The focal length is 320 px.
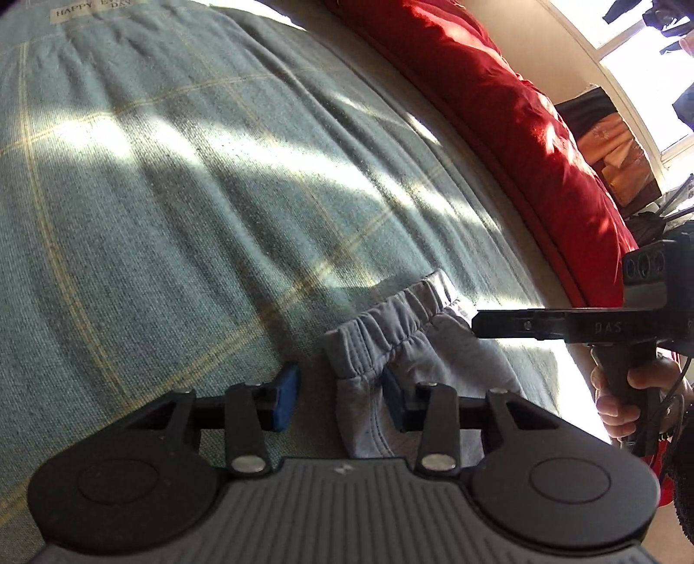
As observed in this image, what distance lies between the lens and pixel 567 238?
1.241 ft

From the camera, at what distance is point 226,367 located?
0.426 ft

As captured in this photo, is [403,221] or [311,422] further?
[403,221]

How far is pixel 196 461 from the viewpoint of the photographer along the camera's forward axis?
0.057 metres

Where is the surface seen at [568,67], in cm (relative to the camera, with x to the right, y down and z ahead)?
(128.0, -128.8, 114.9)

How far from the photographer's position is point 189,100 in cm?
17.0

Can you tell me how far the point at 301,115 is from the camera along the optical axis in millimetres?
224

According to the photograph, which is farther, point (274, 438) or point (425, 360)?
point (425, 360)

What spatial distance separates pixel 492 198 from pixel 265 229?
0.308m

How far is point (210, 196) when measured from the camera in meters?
0.154

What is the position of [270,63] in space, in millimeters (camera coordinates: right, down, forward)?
(-66, -211, 237)

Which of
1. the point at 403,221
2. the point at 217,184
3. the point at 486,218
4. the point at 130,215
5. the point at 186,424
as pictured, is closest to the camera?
the point at 186,424

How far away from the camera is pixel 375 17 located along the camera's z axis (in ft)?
1.132

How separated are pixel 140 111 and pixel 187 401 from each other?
175 millimetres

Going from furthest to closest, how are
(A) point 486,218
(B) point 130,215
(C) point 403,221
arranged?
(A) point 486,218
(C) point 403,221
(B) point 130,215

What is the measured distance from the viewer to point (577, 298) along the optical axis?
1.304 ft

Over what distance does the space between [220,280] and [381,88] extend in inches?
12.31

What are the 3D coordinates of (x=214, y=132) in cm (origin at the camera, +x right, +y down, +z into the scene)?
(-8.0, -10.0, 17.1)

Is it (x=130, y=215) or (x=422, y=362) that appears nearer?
(x=130, y=215)

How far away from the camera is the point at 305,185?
0.194 metres

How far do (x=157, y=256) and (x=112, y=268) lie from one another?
0.88 inches

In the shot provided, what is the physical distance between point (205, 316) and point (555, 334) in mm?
196
